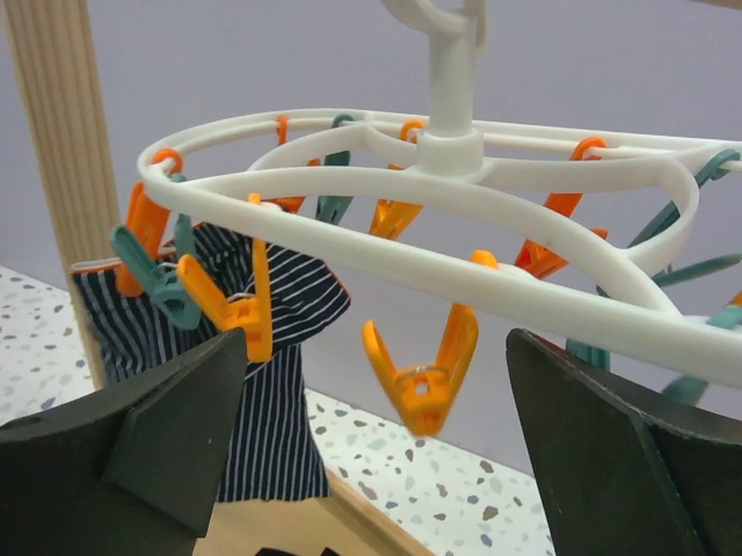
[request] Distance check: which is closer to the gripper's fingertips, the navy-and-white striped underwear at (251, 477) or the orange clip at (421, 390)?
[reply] orange clip
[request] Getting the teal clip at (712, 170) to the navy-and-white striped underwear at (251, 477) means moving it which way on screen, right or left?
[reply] left
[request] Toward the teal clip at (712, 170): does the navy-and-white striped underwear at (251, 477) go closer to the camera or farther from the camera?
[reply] closer
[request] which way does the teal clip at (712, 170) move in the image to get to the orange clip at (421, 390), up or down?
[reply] down
